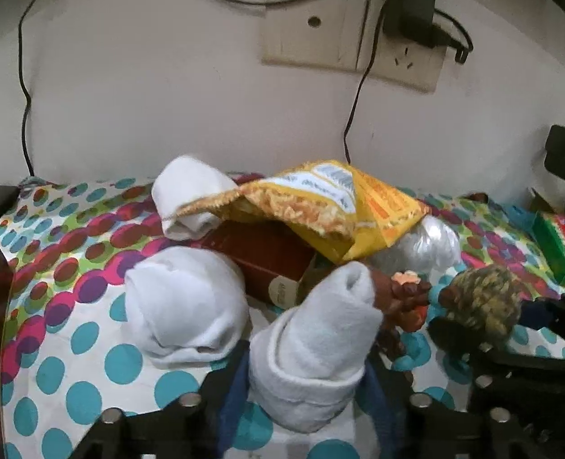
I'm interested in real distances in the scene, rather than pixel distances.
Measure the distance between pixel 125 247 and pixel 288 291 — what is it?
0.134m

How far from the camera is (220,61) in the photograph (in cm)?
21.5

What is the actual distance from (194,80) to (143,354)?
8.98 inches

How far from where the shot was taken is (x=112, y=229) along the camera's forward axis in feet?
0.671

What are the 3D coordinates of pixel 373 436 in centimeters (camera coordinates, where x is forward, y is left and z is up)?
(9.7, -4.2, -9.5)

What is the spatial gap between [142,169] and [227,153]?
0.099m

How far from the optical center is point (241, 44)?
0.675ft

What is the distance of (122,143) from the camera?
25.4 cm

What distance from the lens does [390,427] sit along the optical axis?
0.060 metres

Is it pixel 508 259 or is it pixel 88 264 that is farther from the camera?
pixel 508 259

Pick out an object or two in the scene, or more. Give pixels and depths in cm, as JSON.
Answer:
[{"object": "rolled white sock", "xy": [323, 322], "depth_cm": 8.8}, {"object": "brown box", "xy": [264, 254], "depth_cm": 15.0}, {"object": "yellow snack bag", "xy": [333, 204], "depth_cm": 9.8}]

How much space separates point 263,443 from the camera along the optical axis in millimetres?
95

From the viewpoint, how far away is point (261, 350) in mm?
97

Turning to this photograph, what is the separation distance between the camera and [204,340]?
0.116m

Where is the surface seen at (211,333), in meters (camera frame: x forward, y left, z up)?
(0.117, 0.033, -0.046)

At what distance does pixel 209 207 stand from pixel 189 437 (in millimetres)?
100

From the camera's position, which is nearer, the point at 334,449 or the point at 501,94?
the point at 334,449

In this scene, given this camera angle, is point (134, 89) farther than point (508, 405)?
Yes
